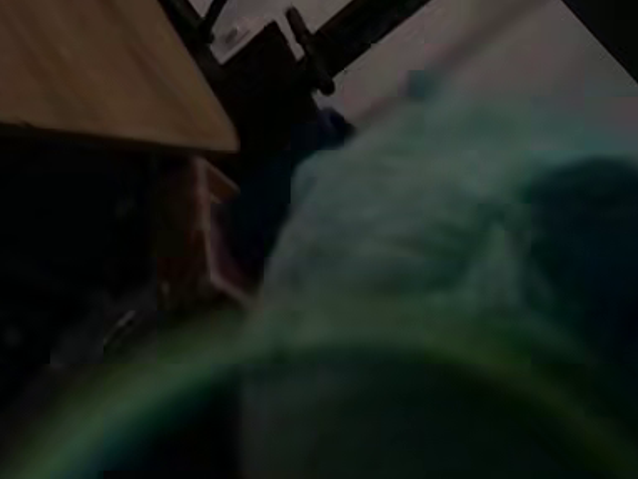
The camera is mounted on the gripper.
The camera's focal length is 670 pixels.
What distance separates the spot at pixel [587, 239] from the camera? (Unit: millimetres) 97 millimetres
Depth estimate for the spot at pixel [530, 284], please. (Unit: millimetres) 98 millimetres
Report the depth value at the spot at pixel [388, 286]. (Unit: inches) 4.3 inches
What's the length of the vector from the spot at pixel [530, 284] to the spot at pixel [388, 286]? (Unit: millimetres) 23 millimetres
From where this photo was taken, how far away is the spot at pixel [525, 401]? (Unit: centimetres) 8.5 centimetres
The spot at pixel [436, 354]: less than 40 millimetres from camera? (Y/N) N
